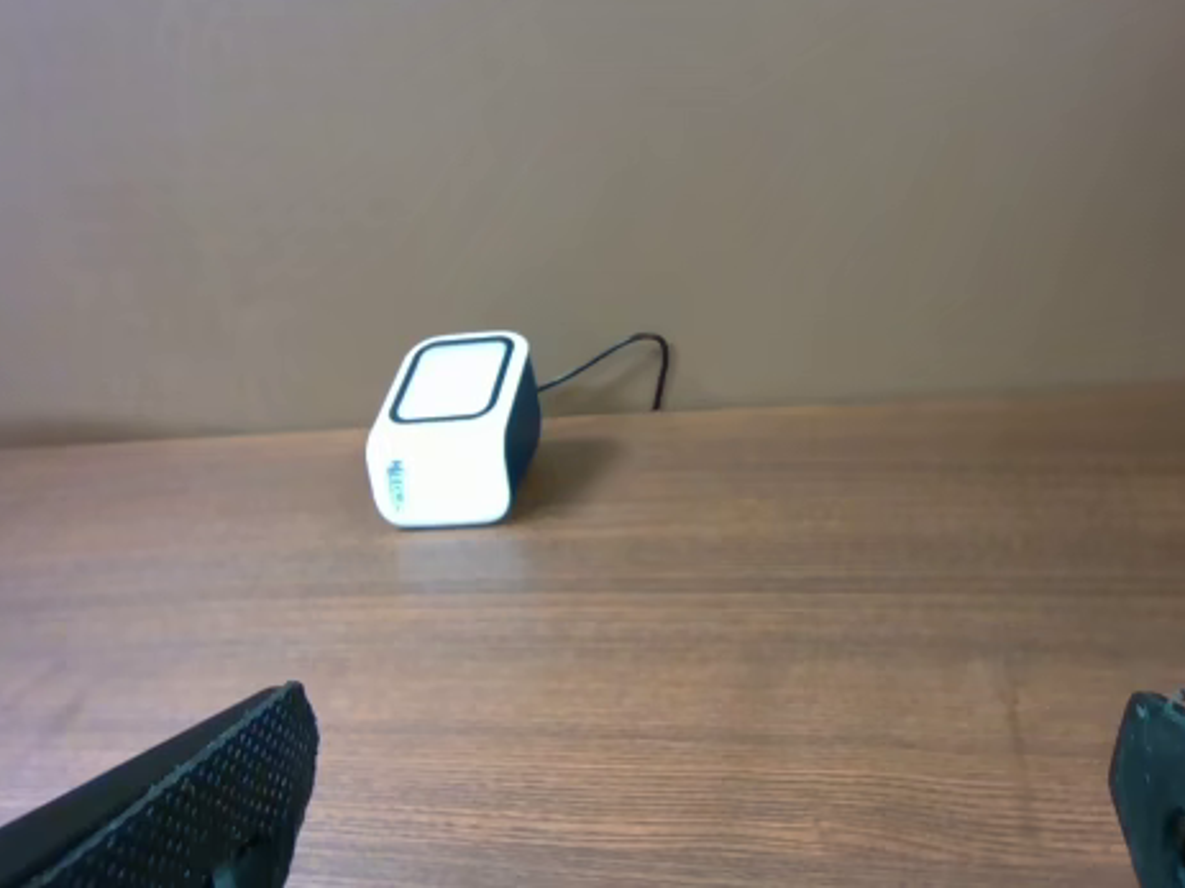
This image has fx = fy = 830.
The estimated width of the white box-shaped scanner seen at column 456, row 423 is 10.4 centimetres.
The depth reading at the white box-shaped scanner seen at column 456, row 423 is 50.4 centimetres.
